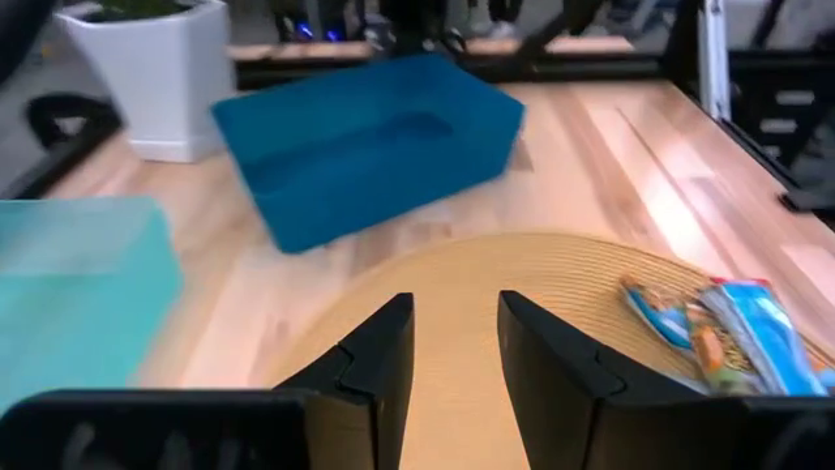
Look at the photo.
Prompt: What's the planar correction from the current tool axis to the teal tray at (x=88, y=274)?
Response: left by 27.7cm / down by 8.6cm

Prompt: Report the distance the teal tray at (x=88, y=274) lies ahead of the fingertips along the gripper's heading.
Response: roughly 20.7cm

